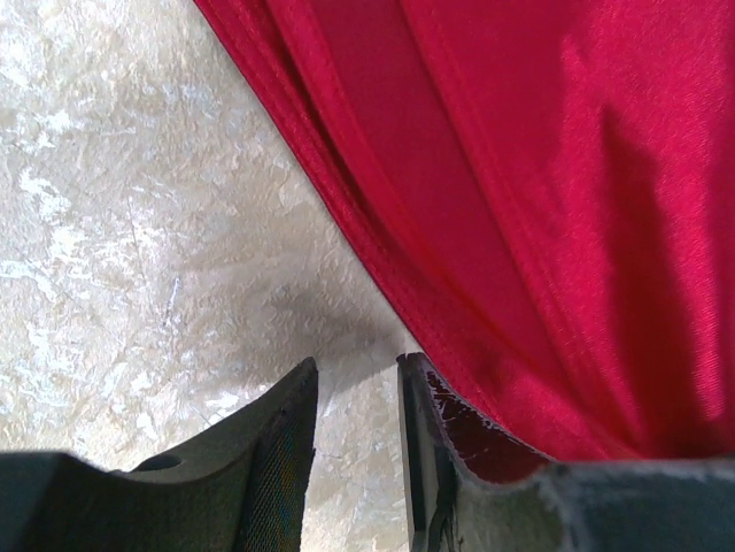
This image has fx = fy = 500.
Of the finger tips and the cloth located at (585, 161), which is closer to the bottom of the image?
the finger tips
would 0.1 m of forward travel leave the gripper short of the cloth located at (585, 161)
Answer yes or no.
no
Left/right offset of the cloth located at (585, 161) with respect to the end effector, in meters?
right: 0.066 m
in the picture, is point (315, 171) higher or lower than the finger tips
higher
